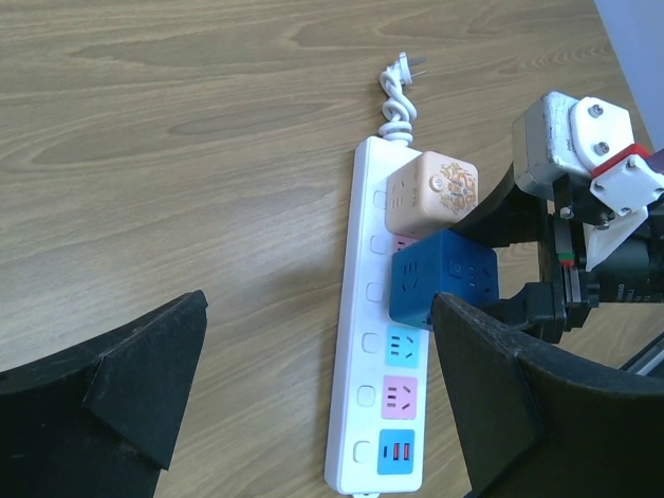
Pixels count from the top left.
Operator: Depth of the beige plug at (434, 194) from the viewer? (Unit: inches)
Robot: 12.6 in.
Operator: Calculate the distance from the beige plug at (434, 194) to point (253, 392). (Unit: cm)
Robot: 20.9 cm.
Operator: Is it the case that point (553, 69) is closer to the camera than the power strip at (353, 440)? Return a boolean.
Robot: False
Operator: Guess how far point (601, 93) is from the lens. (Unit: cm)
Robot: 60.7 cm.
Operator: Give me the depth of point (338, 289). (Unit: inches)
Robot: 14.5 in.
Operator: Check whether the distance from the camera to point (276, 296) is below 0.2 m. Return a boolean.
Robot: False
